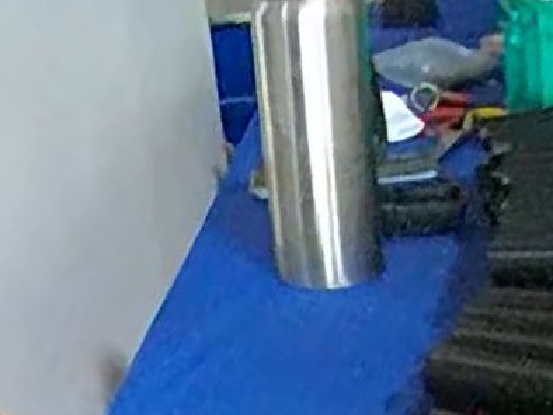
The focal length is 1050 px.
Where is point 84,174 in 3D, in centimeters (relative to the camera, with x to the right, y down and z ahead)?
(-25.7, -4.4, 142.4)

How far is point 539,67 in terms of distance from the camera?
0.868 meters

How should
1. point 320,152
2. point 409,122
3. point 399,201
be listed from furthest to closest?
1. point 409,122
2. point 399,201
3. point 320,152

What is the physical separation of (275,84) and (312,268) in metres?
0.119

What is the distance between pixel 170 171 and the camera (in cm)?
147.7

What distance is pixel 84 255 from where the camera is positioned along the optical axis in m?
1.380

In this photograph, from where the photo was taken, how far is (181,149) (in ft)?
4.930

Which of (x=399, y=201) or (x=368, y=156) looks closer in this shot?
(x=368, y=156)

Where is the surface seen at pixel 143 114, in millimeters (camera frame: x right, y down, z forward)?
(-186, -131, 1484)

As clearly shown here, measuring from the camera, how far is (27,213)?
1370mm

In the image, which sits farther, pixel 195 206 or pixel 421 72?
pixel 195 206

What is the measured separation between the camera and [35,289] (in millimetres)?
1364

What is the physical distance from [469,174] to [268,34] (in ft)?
0.739

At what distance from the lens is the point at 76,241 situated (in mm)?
1385

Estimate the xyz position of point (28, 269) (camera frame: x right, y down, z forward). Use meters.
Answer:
(-0.319, 0.081, 1.365)

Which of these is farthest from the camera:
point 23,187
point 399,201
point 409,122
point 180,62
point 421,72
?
point 180,62

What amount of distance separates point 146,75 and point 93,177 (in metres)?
0.176

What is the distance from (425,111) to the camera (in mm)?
1068

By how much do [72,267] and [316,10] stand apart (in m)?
0.823

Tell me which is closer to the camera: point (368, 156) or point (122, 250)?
point (368, 156)

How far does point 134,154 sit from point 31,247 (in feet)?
0.643

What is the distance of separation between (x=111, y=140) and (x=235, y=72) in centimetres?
44.2

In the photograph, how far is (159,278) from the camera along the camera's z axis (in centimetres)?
142.2
